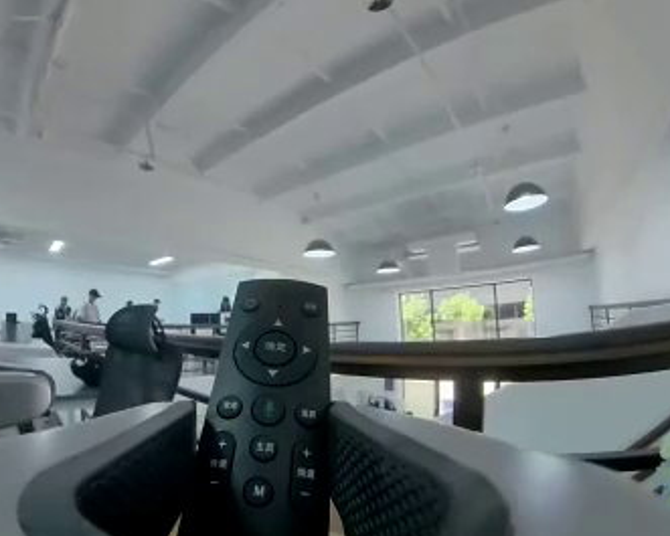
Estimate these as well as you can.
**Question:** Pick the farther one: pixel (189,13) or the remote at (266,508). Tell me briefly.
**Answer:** Farther: pixel (189,13)

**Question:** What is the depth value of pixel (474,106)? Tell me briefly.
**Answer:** Depth: 12.2 ft.

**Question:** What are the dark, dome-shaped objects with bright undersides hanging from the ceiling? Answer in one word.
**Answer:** Lamps

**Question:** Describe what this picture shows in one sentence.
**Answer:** A gripper holds up a black remote control in a bright, white-walled room with a high beamed ceiling, hanging lamps, a large window and a few people in the background.

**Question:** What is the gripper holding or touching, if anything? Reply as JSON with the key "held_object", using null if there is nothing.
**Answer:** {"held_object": "black remote control"}

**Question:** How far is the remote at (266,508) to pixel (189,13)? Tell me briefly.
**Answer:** It comes to 10.6 ft.

